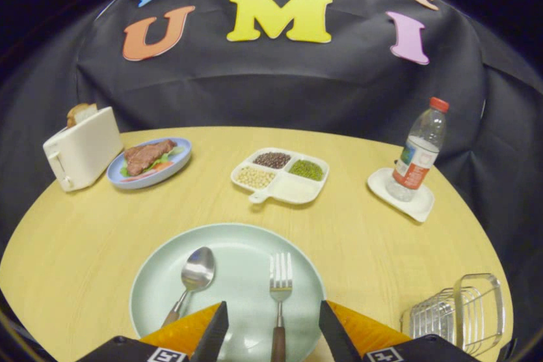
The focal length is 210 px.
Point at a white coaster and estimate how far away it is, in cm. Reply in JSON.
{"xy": [402, 196], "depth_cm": 34.4}
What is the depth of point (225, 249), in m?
0.246
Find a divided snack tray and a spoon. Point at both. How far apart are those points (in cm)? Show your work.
Divided snack tray: pixel (280, 174), depth ≈ 36.8 cm
Spoon: pixel (192, 280), depth ≈ 20.4 cm
Difference across the image ≈ 18.8 cm
Depth difference = 36.8 - 20.4 = 16.4 cm
Total distance = sqrt(difference across the image^2 + depth difference^2) = sqrt(18.8^2 + 16.4^2) = 24.9 cm
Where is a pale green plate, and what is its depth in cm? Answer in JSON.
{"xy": [241, 247], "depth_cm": 24.9}
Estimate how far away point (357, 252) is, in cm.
26.3
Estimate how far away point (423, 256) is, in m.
0.256
